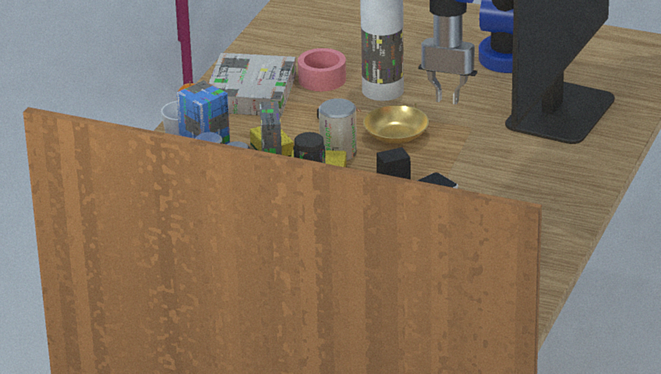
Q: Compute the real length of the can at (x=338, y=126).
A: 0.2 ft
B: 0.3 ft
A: B
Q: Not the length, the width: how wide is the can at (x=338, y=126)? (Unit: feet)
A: 0.2 ft
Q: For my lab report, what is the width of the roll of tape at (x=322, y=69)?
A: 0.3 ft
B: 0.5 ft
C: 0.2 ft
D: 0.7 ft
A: A
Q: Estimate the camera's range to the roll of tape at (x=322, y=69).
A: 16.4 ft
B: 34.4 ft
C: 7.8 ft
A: A
